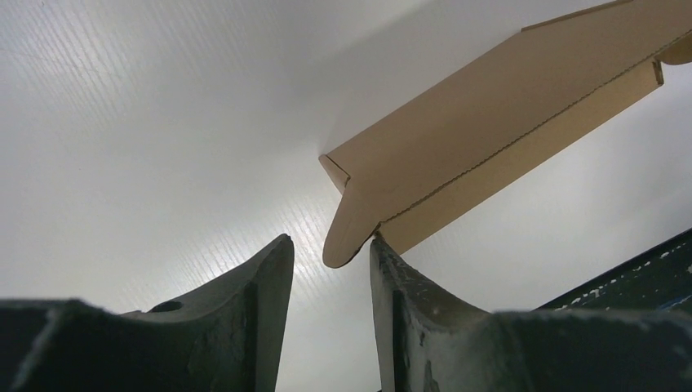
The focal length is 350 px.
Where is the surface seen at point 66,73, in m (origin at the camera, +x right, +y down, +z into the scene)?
(-0.169, -0.076, 0.211)

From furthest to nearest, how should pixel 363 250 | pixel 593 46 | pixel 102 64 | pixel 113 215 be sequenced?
pixel 363 250 > pixel 113 215 > pixel 102 64 > pixel 593 46

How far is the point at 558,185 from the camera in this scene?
0.989 feet

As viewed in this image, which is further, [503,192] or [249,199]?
[503,192]

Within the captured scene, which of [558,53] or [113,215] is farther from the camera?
[113,215]

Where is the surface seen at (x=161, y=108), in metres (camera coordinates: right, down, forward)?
(-0.119, -0.058, 0.226)

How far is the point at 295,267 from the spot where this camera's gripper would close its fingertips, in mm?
133

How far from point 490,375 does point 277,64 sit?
0.762 ft

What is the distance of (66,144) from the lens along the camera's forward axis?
0.724ft

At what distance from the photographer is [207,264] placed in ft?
0.849

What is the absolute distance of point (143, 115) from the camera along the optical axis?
0.738ft

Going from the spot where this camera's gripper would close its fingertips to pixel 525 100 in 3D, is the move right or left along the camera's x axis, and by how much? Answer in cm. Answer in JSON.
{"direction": "right", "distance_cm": 9.0}

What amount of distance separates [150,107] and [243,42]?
7.3 centimetres

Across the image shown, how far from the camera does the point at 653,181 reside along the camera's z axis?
321mm

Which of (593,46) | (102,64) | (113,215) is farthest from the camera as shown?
(113,215)

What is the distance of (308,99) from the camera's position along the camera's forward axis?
242mm

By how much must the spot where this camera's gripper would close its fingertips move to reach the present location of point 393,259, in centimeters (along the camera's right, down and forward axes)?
(2.1, 0.1, -4.0)

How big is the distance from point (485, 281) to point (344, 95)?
20.4 centimetres

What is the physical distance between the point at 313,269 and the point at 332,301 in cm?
3.4

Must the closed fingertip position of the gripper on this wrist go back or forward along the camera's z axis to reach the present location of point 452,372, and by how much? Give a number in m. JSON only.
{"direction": "back", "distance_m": 0.103}

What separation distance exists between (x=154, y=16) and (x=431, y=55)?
18.2cm

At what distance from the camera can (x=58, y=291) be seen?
0.244 m

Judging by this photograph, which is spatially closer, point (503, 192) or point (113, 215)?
point (113, 215)

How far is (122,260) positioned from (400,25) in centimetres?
25.4

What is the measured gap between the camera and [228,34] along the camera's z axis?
222 millimetres

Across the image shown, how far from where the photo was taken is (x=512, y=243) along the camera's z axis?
0.308m

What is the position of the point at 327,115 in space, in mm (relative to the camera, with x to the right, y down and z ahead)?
(-12, -58, 248)
